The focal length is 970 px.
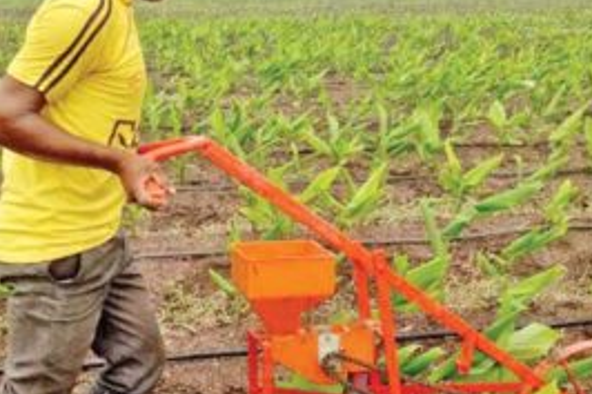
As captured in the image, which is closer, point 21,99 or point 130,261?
point 21,99

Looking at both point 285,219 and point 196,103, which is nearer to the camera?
point 285,219

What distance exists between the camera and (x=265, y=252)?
7.82ft

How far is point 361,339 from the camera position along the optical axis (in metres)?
2.37

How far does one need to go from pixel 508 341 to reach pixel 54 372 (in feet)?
4.00

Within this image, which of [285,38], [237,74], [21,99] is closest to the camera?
[21,99]

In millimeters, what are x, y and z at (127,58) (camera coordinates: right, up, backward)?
(-378, 309, -2205)

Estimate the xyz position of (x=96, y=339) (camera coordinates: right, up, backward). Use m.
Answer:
(-0.51, -0.36, -2.46)

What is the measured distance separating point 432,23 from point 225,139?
14957 mm

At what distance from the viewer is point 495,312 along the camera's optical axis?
440cm

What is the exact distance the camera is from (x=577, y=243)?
5.44 m

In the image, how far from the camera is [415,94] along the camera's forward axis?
9.09 m

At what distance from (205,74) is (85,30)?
27.4 feet

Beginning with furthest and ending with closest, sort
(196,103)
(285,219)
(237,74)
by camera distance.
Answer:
1. (237,74)
2. (196,103)
3. (285,219)

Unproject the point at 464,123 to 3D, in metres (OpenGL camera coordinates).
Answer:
(1.47, 0.64, -8.62)

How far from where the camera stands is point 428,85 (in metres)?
9.10

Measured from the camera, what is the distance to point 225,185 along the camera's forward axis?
6.70 meters

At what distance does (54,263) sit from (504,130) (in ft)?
17.6

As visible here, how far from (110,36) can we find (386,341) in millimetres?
941

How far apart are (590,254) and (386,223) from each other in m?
1.22

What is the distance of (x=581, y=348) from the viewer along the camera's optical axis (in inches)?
106

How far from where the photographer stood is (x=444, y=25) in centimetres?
1968

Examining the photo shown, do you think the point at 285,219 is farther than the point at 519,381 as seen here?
Yes
